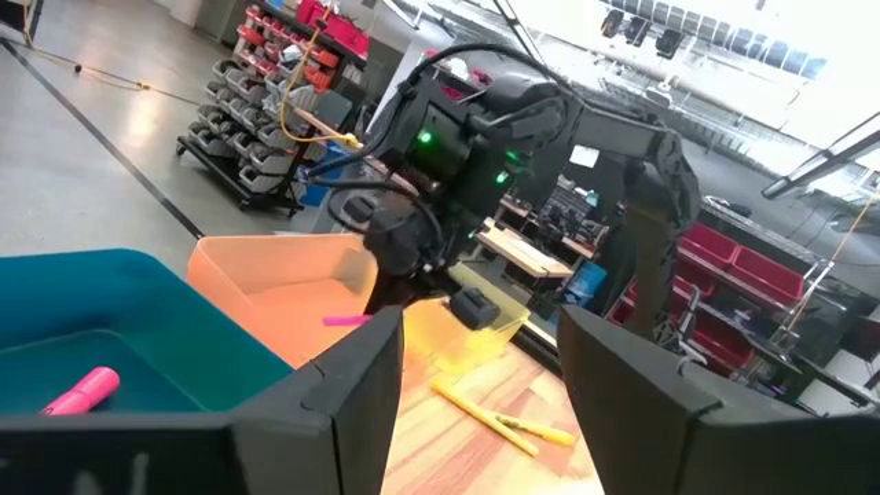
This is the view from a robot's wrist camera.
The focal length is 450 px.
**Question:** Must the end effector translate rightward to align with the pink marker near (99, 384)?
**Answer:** no

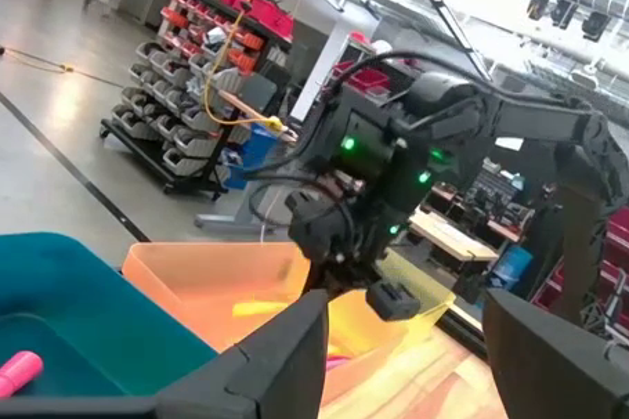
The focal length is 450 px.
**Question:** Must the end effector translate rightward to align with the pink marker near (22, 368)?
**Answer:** no

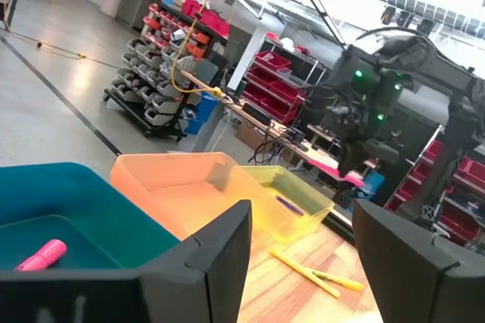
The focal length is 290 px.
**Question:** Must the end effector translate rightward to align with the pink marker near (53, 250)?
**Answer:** no

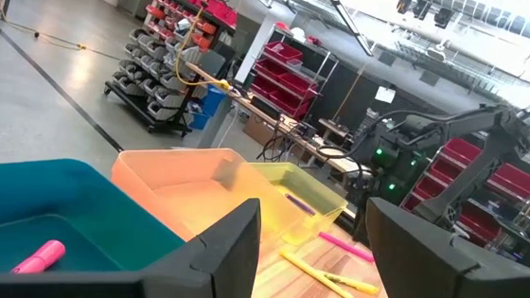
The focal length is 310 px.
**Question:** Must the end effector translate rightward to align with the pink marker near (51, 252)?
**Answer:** no

